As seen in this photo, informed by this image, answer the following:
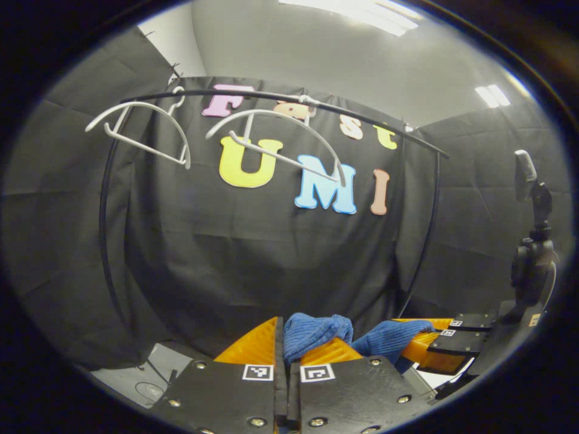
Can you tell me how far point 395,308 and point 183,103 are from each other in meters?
2.042

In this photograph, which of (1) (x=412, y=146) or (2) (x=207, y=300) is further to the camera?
(1) (x=412, y=146)

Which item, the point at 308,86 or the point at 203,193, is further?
the point at 308,86

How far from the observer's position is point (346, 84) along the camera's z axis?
1.001 meters

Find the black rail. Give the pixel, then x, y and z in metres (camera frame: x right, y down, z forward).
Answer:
(281,97), at (-0.013, -0.298, 0.349)

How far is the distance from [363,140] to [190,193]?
1051 mm

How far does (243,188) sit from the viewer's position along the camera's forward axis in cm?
86.6

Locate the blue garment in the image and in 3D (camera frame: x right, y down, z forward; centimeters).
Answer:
[314, 330], at (1.7, 8.4, 10.5)

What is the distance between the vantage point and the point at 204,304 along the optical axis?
76.1 centimetres

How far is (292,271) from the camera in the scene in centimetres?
86.1

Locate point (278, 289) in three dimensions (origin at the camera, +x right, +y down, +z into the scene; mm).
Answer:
(-49, 382, 835)

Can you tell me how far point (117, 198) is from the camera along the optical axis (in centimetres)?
70.4

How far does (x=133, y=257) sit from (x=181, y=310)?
0.398m

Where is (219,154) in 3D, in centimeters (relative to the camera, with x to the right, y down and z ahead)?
(-34.7, -35.8, 87.8)

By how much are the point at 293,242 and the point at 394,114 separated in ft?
4.154

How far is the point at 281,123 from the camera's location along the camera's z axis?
101.6 centimetres

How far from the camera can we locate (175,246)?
77.6cm

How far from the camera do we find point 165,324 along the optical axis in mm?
739
